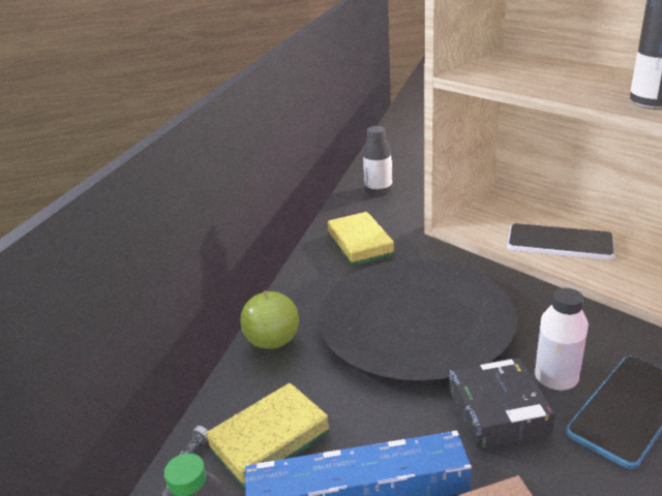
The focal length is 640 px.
closer: the bottle near (562, 340) or the spot at (136, 404) - The bottle near (562, 340).
depth diff the spot at (407, 159) - the spot at (480, 240) - 0.302 m.
farthest of the phone near (629, 411) and the spot at (171, 236) - The spot at (171, 236).
which nearer the spot at (501, 26) or the spot at (284, 315) - The spot at (284, 315).
the spot at (578, 414) distance from viewpoint - 0.648 m.
